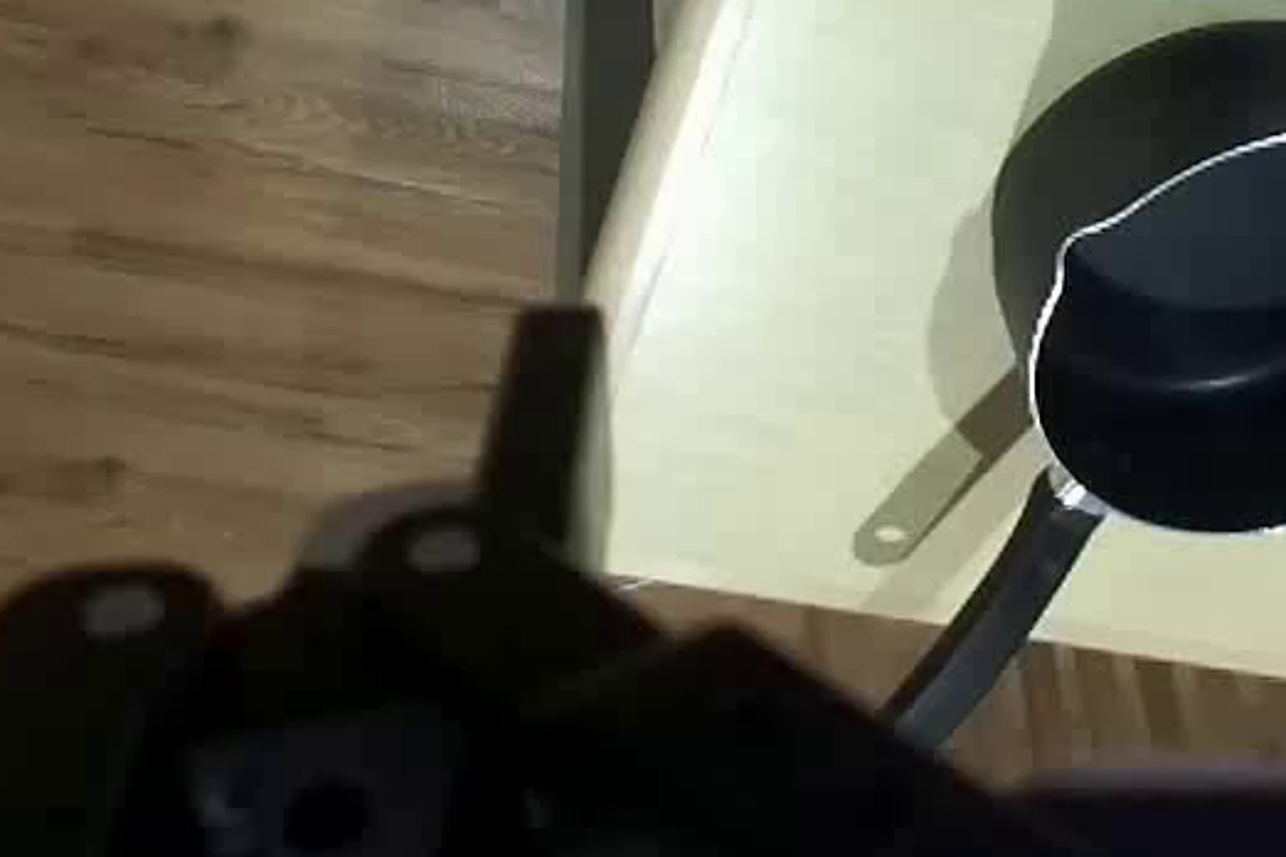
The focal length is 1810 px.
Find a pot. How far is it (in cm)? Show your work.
Pixel: (1265, 230)
Edges: (1024, 133), (1245, 532)
Apparent size = sqrt((1245 - 1024)**2 + (532 - 133)**2) = 456 px
Physical size ~ 20.0 cm
Distance = focal length * physical size / apparent size = 1810 * 20.0 / 456 = 79.4 cm
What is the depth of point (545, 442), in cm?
13.1
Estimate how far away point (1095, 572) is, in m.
0.89
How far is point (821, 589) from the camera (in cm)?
89.3
